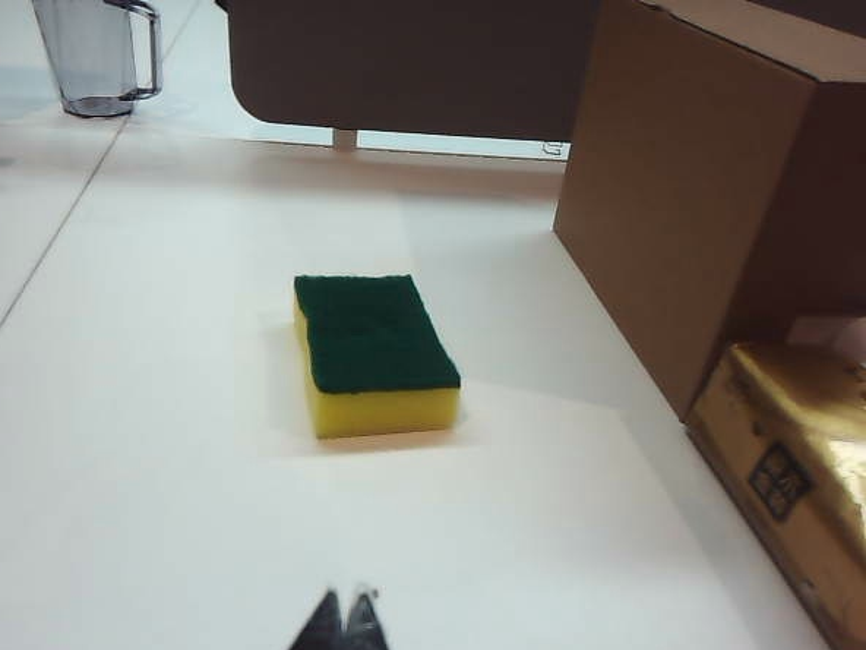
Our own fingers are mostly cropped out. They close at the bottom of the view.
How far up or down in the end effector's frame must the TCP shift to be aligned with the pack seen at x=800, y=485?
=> You'd move 95 mm down.
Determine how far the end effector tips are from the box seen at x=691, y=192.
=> My estimate: 312 mm.
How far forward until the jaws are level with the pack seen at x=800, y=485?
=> 143 mm.
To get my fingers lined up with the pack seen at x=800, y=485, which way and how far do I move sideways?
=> Approximately 163 mm right.
